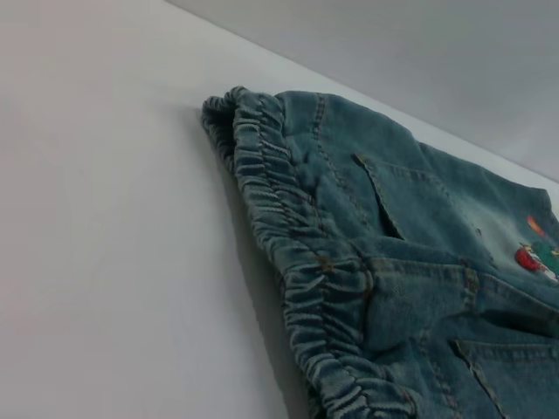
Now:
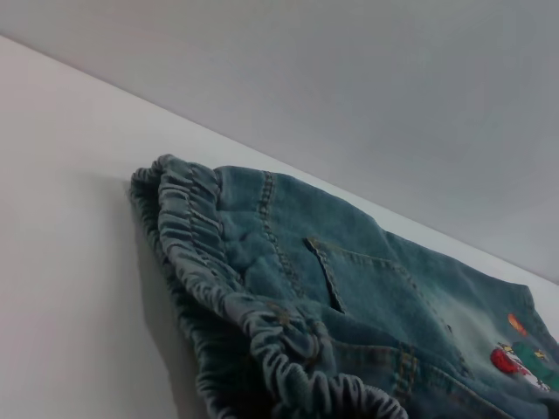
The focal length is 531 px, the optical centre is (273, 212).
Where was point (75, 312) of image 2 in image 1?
[185, 228]
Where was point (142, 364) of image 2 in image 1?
[242, 268]
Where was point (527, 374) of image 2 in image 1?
[546, 270]
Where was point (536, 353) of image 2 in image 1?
[553, 251]
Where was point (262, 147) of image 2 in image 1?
[302, 65]
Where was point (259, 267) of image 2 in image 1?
[324, 186]
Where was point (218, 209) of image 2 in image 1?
[284, 135]
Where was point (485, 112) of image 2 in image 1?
[519, 21]
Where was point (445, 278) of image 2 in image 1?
[472, 184]
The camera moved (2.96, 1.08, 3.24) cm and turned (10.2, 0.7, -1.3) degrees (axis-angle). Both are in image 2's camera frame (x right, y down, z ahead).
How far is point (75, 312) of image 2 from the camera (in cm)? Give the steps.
In image 1: (185, 228)
Lens distortion: small
Without the rotation = (185, 228) rotated by (-10.2, -0.7, 1.3) degrees = (175, 322)
Disparity in x = 175 - 75 = 100 px
Pixels from centre = 175 - 273 = -98 px
Depth = (focal length * move right - pixels from centre * move ahead) / disparity = (531 * 2.96 - (-98) * 3.24) / 100 = (1571.76 - (-317.52)) / 100 = 1889.28 / 100 = 18.9 cm
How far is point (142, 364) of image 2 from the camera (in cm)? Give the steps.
In image 1: (242, 268)
Lens distortion: small
Without the rotation = (242, 268) rotated by (-10.2, -0.7, 1.3) degrees = (232, 366)
Disparity in x = 232 - 142 = 90 px
Pixels from centre = 232 - 273 = -41 px
Depth = (focal length * move right - pixels from centre * move ahead) / disparity = (531 * 2.96 - (-41) * 3.24) / 90 = (1571.76 - (-132.84)) / 90 = 1704.6 / 90 = 18.9 cm
